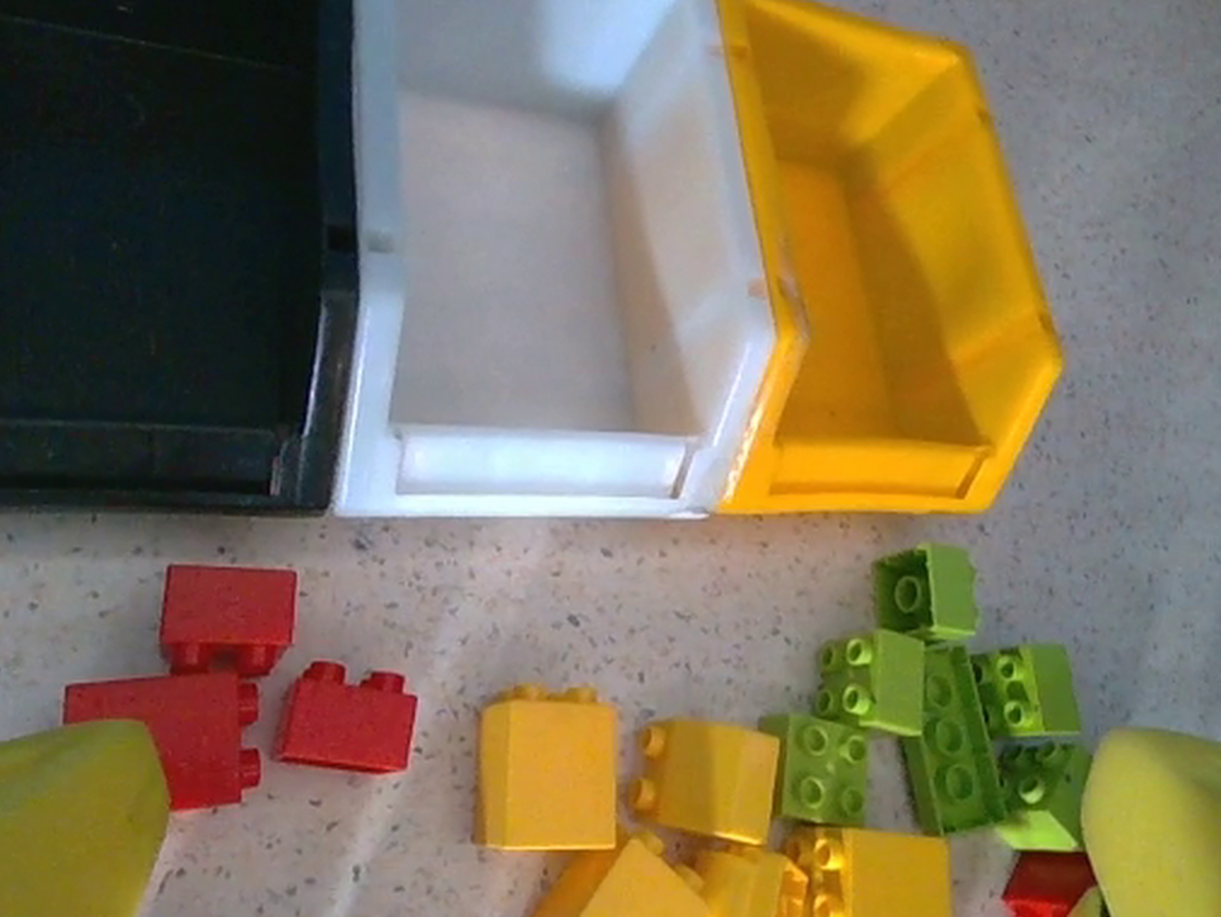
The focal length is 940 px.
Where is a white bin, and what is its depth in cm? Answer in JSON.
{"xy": [524, 469], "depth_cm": 27.4}
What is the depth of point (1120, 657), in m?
0.400
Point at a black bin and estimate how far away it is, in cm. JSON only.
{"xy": [100, 459], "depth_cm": 23.0}
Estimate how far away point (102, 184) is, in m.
0.290
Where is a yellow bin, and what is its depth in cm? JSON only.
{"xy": [1009, 372], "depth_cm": 33.8}
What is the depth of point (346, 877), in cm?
25.4
